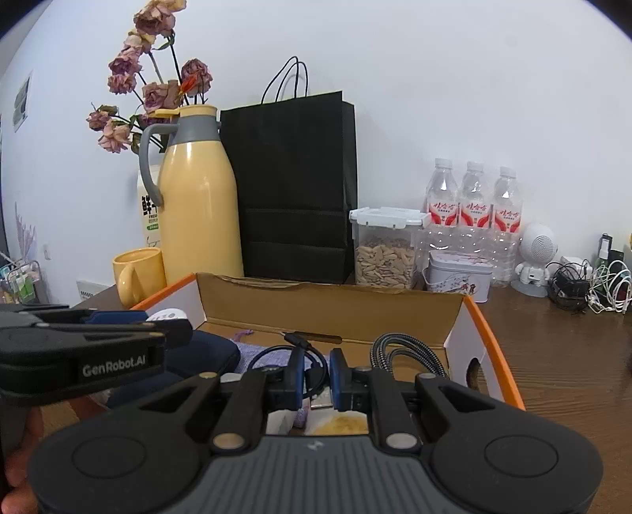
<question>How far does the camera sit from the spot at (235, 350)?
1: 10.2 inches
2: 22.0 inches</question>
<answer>1</answer>
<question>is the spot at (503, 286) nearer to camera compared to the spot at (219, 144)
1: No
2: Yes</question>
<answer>1</answer>
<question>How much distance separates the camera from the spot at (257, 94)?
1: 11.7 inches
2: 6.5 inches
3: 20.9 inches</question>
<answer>3</answer>
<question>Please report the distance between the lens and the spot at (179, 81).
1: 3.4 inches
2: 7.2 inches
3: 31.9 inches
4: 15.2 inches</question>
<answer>4</answer>
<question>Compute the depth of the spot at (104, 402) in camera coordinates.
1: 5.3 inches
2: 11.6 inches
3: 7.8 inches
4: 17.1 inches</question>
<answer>1</answer>
